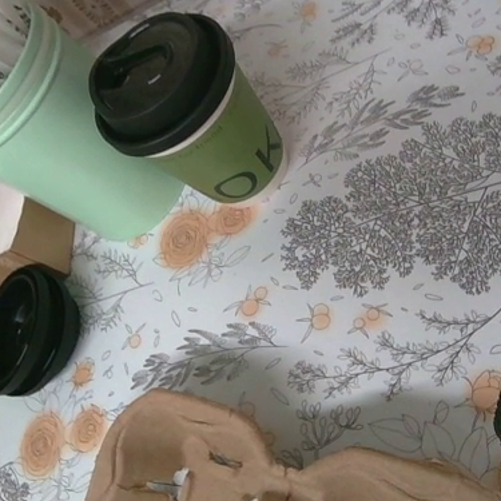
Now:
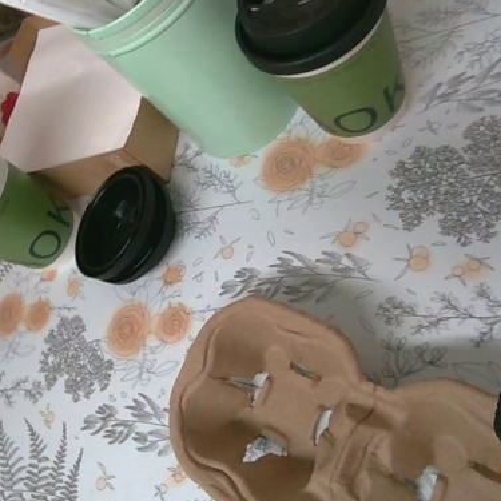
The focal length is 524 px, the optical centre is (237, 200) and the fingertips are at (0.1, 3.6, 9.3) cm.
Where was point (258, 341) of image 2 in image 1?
[170, 435]
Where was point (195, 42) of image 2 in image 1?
[59, 133]
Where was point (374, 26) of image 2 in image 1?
[226, 93]
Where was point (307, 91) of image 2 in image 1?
[177, 166]
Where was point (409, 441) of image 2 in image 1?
out of view
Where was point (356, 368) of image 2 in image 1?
[264, 451]
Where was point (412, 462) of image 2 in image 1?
out of view
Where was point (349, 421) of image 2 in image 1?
out of view
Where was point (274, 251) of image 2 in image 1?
[180, 332]
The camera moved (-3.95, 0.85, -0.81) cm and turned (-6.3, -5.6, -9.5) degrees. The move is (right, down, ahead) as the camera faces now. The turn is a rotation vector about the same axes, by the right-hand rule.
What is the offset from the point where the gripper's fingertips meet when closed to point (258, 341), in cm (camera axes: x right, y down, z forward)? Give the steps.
In image 1: (170, 435)
Lens distortion: small
Corrected for the turn = (170, 435) rotated by (6.3, 5.6, 9.5) degrees = (192, 358)
Shift in x = 192 - 258 = -66 px
Pixels from centre = 192 - 237 = -45 px
Depth = (focal length * move right - pixels from centre * move ahead) / shift = (524 * (-3.95) - (-45) * (-0.81)) / (-66) = (-2069.8 - 36.45) / (-66) = -2106.25 / (-66) = 31.9 cm
Right of the camera = (x - centre x) * depth / focal length = (258 - 237) * 31.9 / 524 = 1.3 cm
Down from the camera = (y - centre y) * depth / focal length = (341 - 200) * 31.9 / 524 = 8.6 cm
From the fingertips = (right, down, depth) - fingertips = (1.3, 8.6, 31.9) - (0.1, 3.6, 9.3) = (1.2, 5.0, 22.6) cm
Between the fingers? no
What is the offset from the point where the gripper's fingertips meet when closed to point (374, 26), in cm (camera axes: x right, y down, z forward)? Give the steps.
In image 1: (226, 93)
Lens distortion: small
Corrected for the turn = (226, 93) rotated by (6.3, 5.6, 9.5) degrees = (301, 35)
Shift in x = 301 - 374 = -73 px
Pixels from centre = 301 - 237 = 64 px
Depth = (focal length * move right - pixels from centre * move ahead) / shift = (524 * (-3.95) - 64 * (-0.81)) / (-73) = (-2069.8 - (-51.84)) / (-73) = -2017.96 / (-73) = 27.6 cm
Right of the camera = (x - centre x) * depth / focal length = (374 - 237) * 27.6 / 524 = 7.2 cm
Down from the camera = (y - centre y) * depth / focal length = (26 - 200) * 27.6 / 524 = -9.2 cm
From the fingertips = (right, down, depth) - fingertips = (7.2, -9.2, 27.6) - (0.1, 3.6, 9.3) = (7.1, -12.8, 18.3) cm
Between the fingers? no
